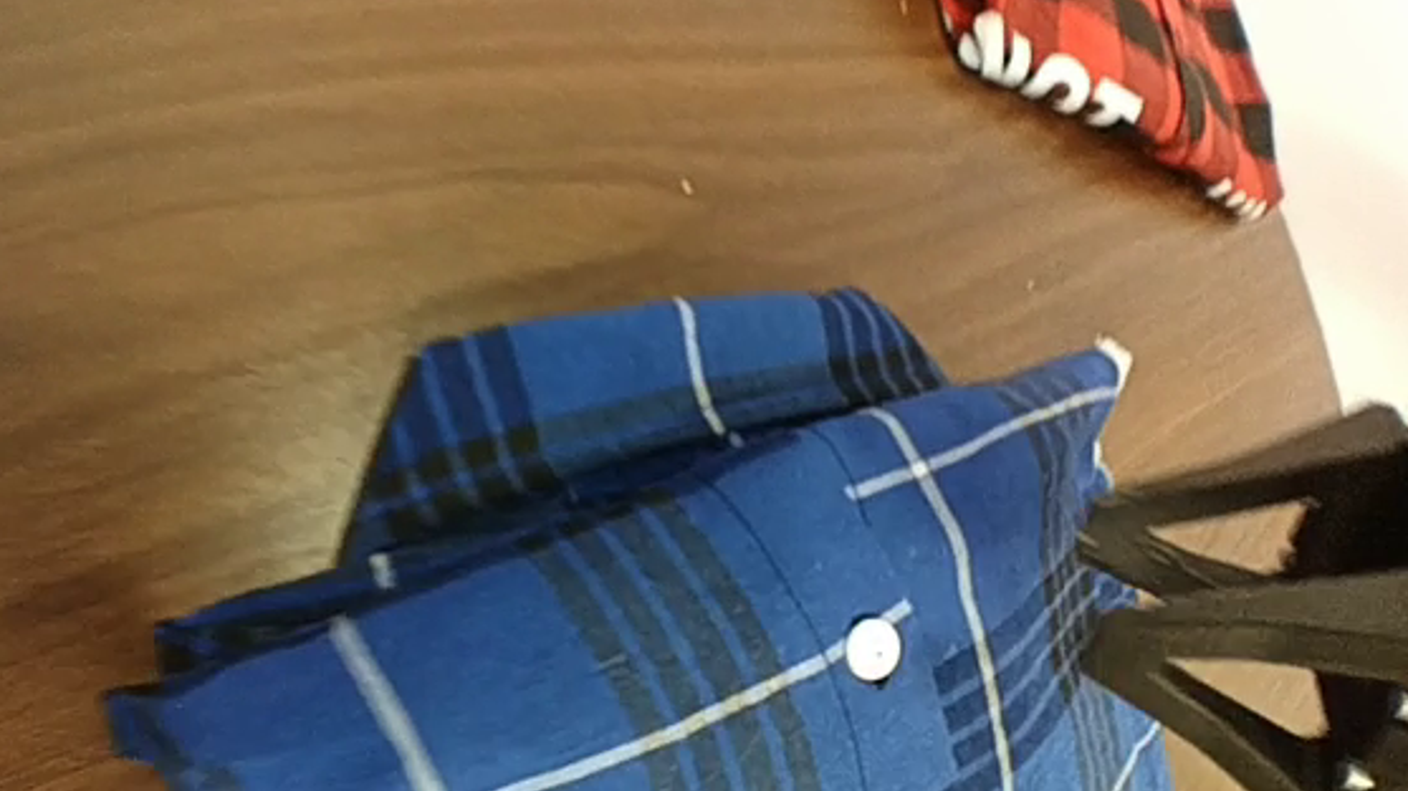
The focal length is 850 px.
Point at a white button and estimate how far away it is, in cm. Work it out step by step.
Pixel: (875, 640)
Edges: (873, 617), (873, 681)
Span in the image = 681 − 617 = 64 px
Actual span ≈ 1.4 cm
Depth = focal length × actual span ÷ span in the image = 850 × 1.4 ÷ 64 = 18.6 cm
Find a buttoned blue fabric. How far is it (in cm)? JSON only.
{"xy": [562, 660], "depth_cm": 15.1}
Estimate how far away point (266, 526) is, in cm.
16.6
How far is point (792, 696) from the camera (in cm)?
16.6
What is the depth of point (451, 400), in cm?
17.2
